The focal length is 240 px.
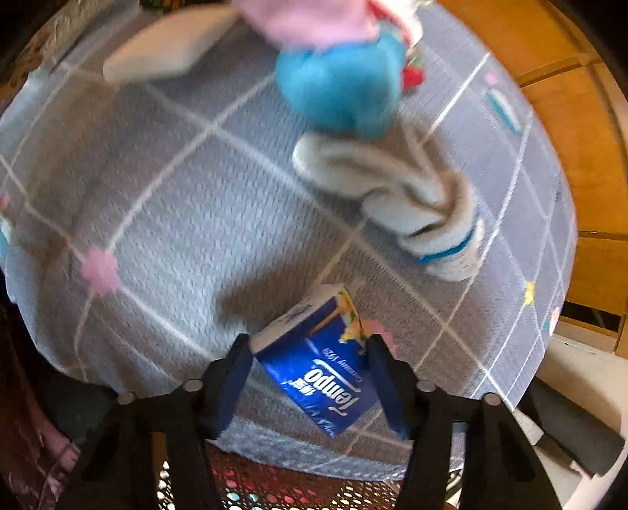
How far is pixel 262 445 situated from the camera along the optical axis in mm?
142

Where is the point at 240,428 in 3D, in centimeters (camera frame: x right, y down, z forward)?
(-4.8, 10.7, 13.7)

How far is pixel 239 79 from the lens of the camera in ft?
0.36

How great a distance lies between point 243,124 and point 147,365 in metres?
0.16

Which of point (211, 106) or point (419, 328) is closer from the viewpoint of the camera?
point (211, 106)

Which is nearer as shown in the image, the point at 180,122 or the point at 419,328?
the point at 180,122

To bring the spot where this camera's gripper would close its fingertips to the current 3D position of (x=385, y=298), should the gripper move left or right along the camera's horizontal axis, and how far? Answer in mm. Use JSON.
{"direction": "right", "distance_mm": 48}

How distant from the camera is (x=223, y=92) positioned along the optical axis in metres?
0.11

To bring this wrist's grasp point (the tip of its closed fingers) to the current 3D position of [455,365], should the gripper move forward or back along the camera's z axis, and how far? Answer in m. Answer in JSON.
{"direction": "forward", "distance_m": 0.048}

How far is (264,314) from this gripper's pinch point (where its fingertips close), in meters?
0.03

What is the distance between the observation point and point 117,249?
0.352 feet

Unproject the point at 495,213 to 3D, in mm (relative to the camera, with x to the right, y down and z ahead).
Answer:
(172, -55, 169)

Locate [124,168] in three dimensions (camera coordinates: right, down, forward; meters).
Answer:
(-0.110, -0.063, 0.102)

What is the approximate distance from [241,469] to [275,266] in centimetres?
16.4

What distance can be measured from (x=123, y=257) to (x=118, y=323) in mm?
41

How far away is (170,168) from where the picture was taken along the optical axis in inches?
4.33

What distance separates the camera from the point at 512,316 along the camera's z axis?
19.4 cm

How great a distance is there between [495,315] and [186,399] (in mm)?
256

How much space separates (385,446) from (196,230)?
0.23 meters

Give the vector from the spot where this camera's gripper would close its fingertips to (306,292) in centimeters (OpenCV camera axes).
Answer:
(-0.3, -2.5, 0.7)

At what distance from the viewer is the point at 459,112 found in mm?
148

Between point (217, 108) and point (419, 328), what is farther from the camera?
point (419, 328)

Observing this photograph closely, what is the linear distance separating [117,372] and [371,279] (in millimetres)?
182

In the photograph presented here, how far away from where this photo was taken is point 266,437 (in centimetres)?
14.2

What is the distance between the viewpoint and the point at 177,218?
0.12 meters
